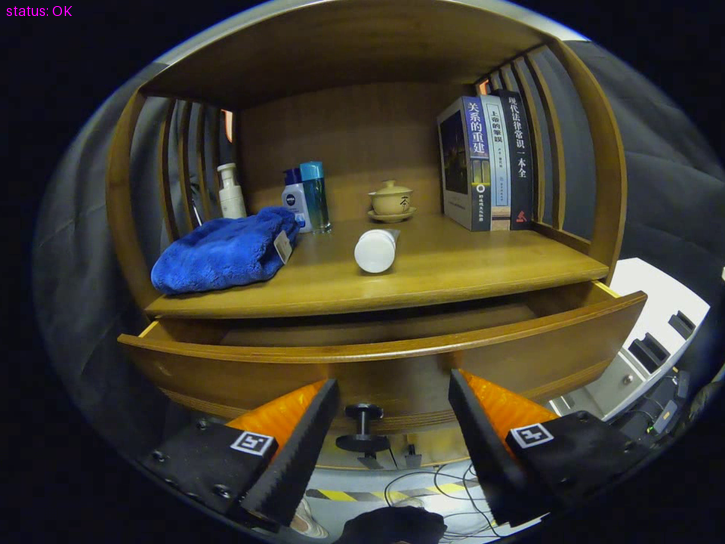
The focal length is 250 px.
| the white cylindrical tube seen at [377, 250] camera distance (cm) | 22.9 |
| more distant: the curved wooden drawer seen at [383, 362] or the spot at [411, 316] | spot at [411, 316] |
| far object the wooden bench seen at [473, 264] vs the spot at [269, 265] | spot at [269, 265] |
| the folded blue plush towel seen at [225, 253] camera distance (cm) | 23.9 |
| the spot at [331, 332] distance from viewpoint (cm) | 34.5 |
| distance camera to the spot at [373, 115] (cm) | 43.1 |
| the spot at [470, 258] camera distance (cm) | 24.8 |
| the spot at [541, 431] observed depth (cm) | 5.1 |
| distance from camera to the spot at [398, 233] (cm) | 34.6 |
